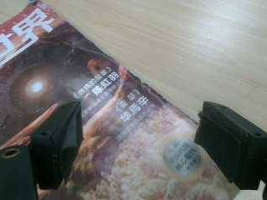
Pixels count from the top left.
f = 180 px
**how far away is the cover near (115, 137) from the camera in this shot
Give it in centimetres.**
13.6

**In the actual world, the cover near (115, 137) is how far from the point at (110, 183) (centimetres)?**
3.9

**What distance separates the point at (127, 129) from the point at (150, 52) (centimetres)?**
8.0

